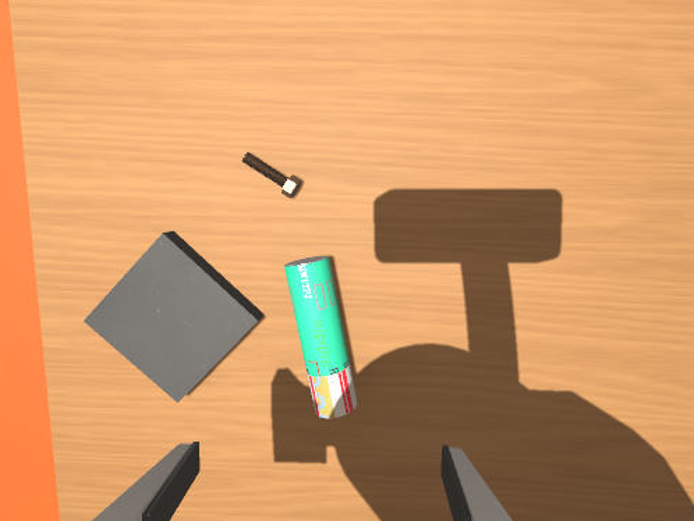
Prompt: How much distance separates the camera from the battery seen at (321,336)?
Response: Its depth is about 17cm.

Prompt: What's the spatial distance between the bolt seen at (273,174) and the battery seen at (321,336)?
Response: That's roughly 7cm.

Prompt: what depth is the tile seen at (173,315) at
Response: 18cm.

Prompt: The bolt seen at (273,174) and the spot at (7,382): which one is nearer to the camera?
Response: Closer: the bolt seen at (273,174)

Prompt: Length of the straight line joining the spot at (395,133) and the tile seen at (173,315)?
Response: About 12cm apart.

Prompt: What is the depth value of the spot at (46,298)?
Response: It's about 19cm away.

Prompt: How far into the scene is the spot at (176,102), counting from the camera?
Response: I'd estimate 18cm.

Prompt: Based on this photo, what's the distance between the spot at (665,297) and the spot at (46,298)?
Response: Looks like 27cm.

